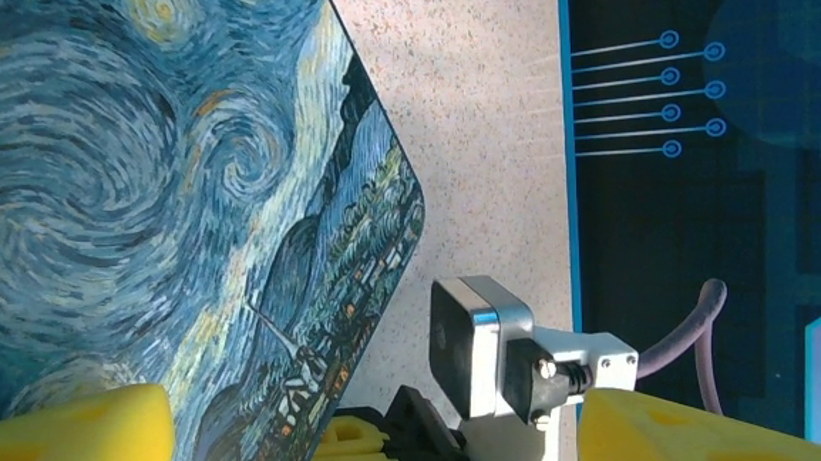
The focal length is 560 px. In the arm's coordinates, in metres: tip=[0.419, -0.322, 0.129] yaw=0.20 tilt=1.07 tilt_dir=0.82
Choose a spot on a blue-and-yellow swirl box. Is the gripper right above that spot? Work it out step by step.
Blue-and-yellow swirl box: at (123, 158)
Spot straight below the gripper: (216, 382)
Offset right in the image ≈ -0.024 m
Offset up in the image ≈ 0.045 m
Image right, in the arm's axes = (cos(yaw), sin(yaw)) = (cos(0.20), sin(0.20)) = (0.980, 0.199)
Image up, in the arm's axes = (-sin(yaw), cos(yaw)) = (-0.199, 0.980)
Move = offset right * image right + offset up * image up = -0.024 * (0.980, 0.199) + 0.045 * (-0.199, 0.980) = (-0.032, 0.039) m
New position = tip + move = (0.419, -0.322) + (-0.032, 0.039) = (0.387, -0.283) m
Length of the move = sqrt((-0.032)^2 + 0.039^2) = 0.050 m
Lined up (within 0.02 m)? 0.050 >= 0.02, so no
